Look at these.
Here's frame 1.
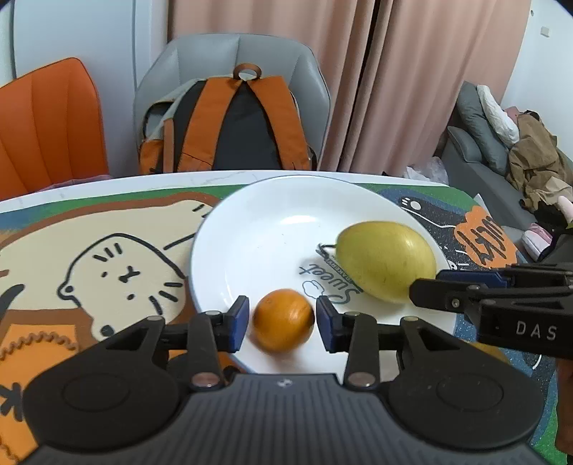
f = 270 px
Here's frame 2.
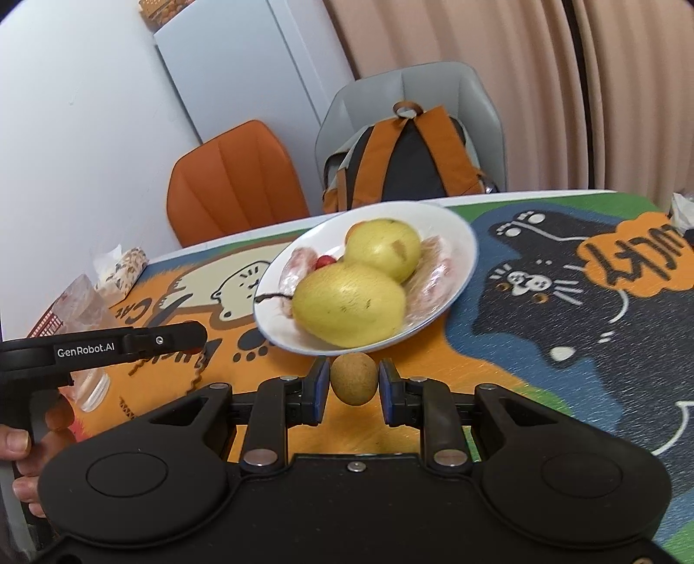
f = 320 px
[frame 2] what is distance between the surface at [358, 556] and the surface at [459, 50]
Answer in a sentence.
The distance from the surface at [358, 556] to the surface at [459, 50] is 148.3 centimetres.
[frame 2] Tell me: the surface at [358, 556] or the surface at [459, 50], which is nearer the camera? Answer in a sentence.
Checking the surface at [358, 556] against the surface at [459, 50], the one with less depth is the surface at [358, 556].
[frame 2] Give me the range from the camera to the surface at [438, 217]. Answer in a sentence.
The image puts the surface at [438, 217] at a depth of 31.3 centimetres.
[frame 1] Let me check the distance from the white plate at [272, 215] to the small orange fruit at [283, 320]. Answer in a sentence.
The segment joining the white plate at [272, 215] and the small orange fruit at [283, 320] has a length of 12.4 centimetres.
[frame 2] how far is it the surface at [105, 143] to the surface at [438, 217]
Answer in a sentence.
In the real scene, the surface at [105, 143] and the surface at [438, 217] are separated by 105.7 centimetres, point to point.
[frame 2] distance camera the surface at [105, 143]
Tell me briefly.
The depth of the surface at [105, 143] is 72.8 centimetres.
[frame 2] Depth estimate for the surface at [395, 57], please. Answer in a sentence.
In camera coordinates, the surface at [395, 57] has a depth of 114.2 centimetres.
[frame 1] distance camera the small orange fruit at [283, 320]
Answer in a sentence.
The range from the camera to the small orange fruit at [283, 320] is 13.8 centimetres.
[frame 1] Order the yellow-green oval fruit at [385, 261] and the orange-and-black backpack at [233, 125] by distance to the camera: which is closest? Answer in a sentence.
From the camera's viewpoint, the closer of the yellow-green oval fruit at [385, 261] and the orange-and-black backpack at [233, 125] is the yellow-green oval fruit.
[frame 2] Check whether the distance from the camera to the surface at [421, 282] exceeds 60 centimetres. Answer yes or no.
No.
